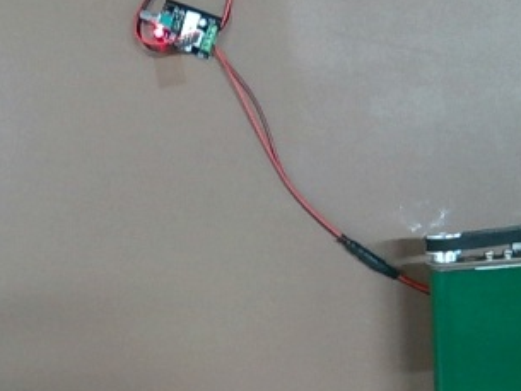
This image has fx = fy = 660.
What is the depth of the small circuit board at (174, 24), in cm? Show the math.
Physical size: about 6.3 cm
Opposite edges: (144, 14), (216, 39)
Apparent size = sqrt((216 - 144)^2 + (39 - 14)^2) = 76 px
Distance from the camera = focal length * physical size / apparent size = 660 * 6.3 / 76 = 54.7 cm
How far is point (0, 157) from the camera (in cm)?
57.2
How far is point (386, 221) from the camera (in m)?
0.56
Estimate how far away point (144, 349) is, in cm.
58.9
